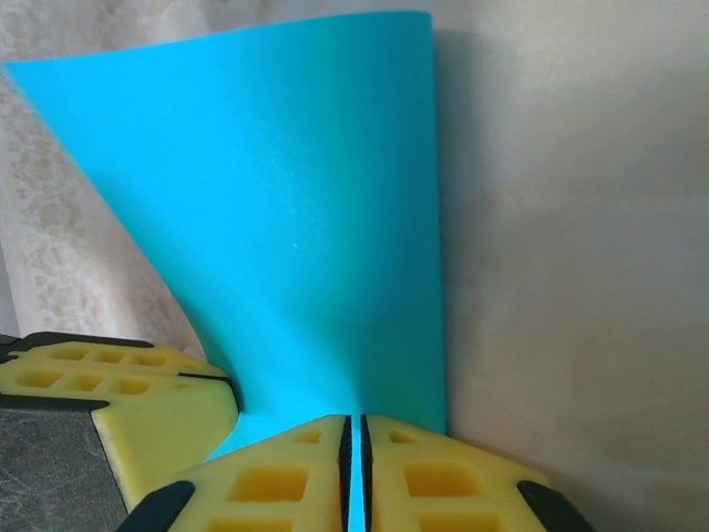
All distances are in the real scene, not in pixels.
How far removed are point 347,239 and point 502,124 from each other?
3.5cm

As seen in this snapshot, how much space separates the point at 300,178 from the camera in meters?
0.09

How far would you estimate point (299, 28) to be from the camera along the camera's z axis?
73 millimetres

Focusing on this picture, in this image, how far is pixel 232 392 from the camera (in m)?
0.14

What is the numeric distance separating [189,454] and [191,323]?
42 mm

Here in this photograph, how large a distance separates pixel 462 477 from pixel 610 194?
0.05 m

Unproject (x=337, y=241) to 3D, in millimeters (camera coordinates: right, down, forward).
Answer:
(-3, -6, 86)

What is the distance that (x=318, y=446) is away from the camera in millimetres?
74

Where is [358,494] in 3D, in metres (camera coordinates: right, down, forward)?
(0.001, 0.053, 0.102)

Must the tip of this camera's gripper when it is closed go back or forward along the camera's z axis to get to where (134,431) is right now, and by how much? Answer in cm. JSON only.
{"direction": "forward", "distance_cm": 1.8}

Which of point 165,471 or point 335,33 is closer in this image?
point 335,33

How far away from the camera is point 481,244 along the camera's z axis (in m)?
0.07

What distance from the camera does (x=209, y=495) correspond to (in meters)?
0.06

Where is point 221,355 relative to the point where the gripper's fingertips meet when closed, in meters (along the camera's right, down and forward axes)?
(-0.043, -0.008, 0.046)

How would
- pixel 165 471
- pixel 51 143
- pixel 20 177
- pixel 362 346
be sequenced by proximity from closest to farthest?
pixel 362 346 < pixel 165 471 < pixel 51 143 < pixel 20 177

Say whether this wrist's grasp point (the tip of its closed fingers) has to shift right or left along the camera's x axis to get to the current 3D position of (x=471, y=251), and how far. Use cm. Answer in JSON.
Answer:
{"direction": "right", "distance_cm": 1.8}

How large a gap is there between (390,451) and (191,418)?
0.248 feet

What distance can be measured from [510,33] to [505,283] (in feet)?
0.12

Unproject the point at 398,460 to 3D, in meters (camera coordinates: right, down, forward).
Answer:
(0.007, 0.030, 0.070)

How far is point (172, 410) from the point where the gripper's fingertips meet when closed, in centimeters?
5.8

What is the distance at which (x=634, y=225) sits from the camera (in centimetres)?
5.4

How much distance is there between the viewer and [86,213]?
23.0 cm

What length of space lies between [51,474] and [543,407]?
0.381ft

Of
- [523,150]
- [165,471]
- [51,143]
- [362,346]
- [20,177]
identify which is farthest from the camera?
[20,177]

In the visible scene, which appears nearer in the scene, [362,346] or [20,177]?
[362,346]

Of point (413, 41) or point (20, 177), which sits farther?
point (20, 177)

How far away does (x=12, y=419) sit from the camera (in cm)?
10.3
